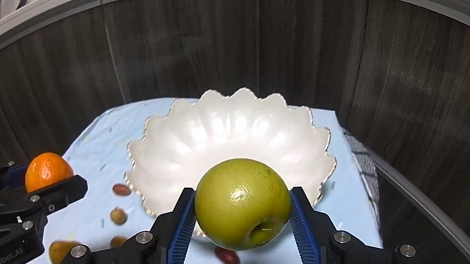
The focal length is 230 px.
viewer distance to the dark wood panel - 0.289 m
distance camera to the bowl - 0.368 m
camera-to-mandarin distance - 0.120 m
camera range to the green apple - 0.094 m
Euclidean the red date at (226, 255)–the green apple at (242, 204) - 0.177 m
estimated width of the green apple - 0.045 m
